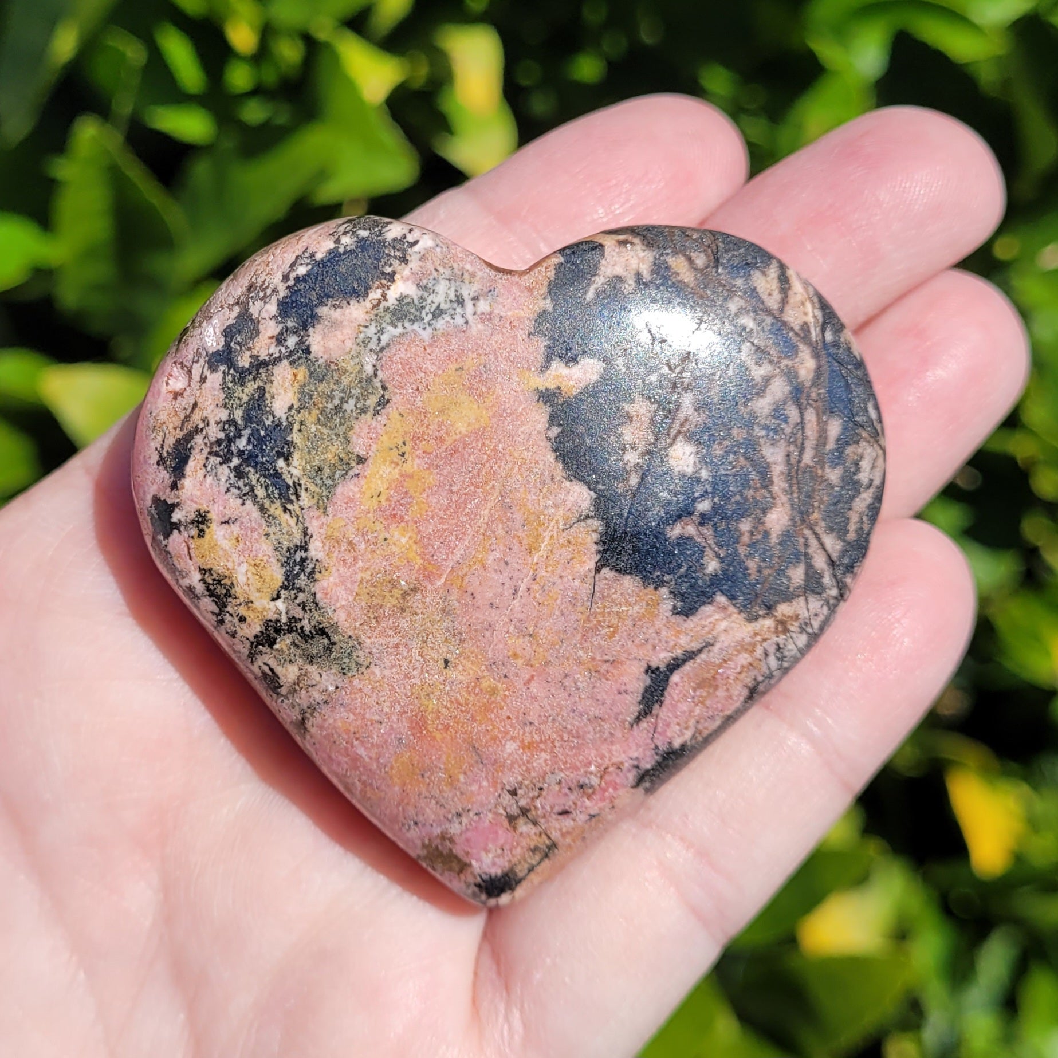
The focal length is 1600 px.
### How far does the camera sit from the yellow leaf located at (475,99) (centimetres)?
Along the camera's viewing axis, the yellow leaf located at (475,99) is 27.7 centimeters out.

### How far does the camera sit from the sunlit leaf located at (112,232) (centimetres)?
Along the camera's viewing axis, the sunlit leaf located at (112,232) is 25.5 centimeters out.

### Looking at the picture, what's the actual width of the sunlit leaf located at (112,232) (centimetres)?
Side to side, the width of the sunlit leaf located at (112,232) is about 2.0 centimeters.

